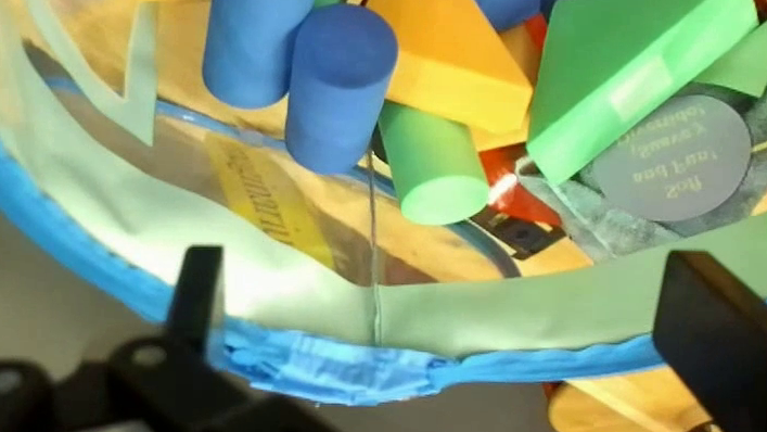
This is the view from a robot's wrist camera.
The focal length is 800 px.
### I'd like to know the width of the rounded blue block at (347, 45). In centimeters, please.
I'd estimate 3.5 cm.

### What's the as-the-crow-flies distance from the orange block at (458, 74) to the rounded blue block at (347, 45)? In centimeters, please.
It comes to 4.7 cm.

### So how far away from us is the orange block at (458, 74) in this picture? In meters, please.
Looks like 0.308 m.

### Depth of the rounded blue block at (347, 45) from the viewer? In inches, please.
Approximately 11.5 in.

